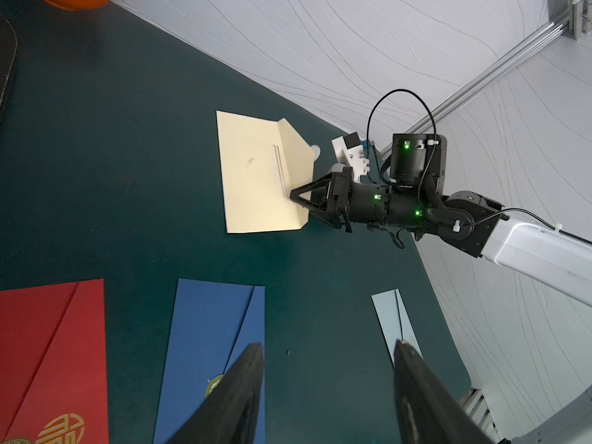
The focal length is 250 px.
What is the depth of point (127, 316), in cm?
24.0
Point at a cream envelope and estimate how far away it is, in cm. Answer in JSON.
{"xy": [266, 154], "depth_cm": 46.9}
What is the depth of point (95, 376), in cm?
20.9
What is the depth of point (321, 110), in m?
0.693
